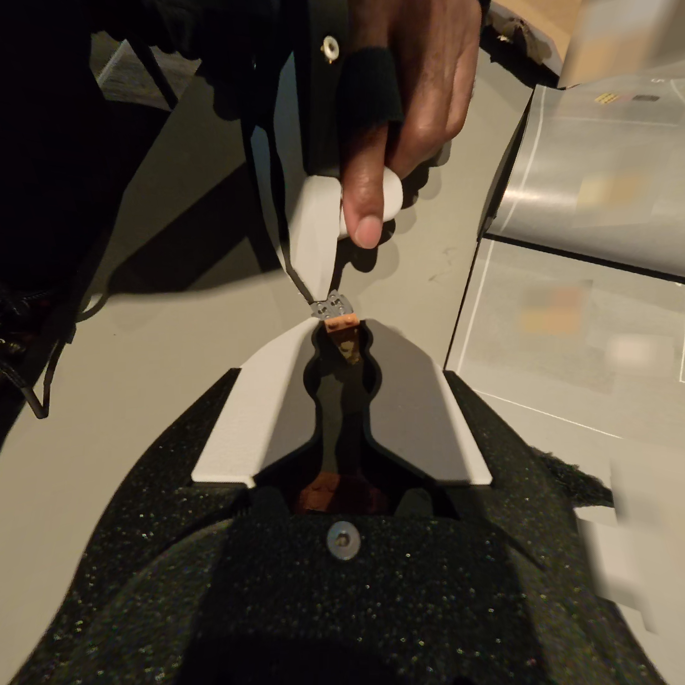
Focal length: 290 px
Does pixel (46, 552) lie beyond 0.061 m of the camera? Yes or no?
Yes.
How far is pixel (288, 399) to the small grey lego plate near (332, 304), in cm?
About 7.2 cm.
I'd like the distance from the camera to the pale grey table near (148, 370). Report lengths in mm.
It's roughly 169 mm from the lens.
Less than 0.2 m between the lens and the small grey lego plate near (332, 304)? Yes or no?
Yes.
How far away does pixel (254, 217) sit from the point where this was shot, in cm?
Looks like 19.1 cm.
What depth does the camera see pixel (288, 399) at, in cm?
It's about 8.3 cm away.
